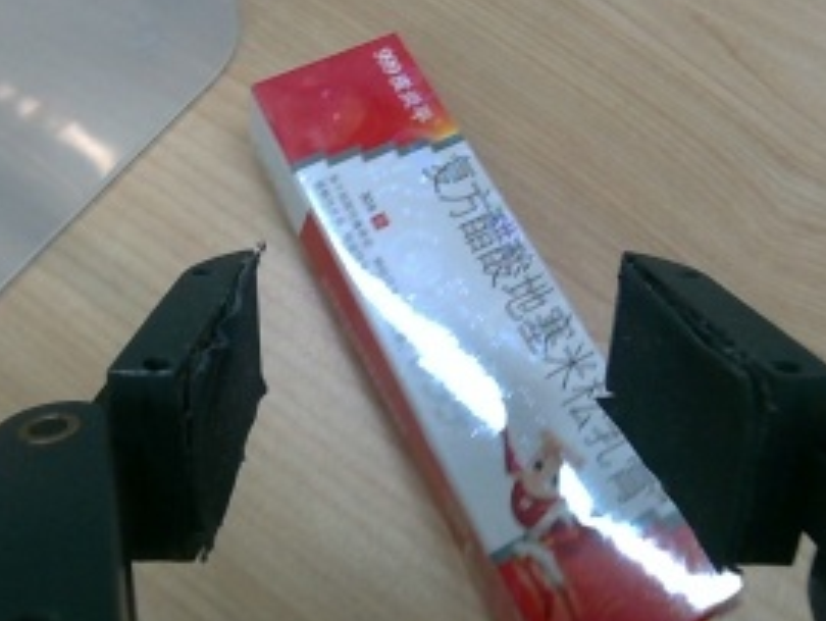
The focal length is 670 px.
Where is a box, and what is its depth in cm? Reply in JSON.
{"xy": [481, 353], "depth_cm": 13.4}
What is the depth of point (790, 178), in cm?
18.3
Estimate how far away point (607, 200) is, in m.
0.177
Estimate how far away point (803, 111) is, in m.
0.191
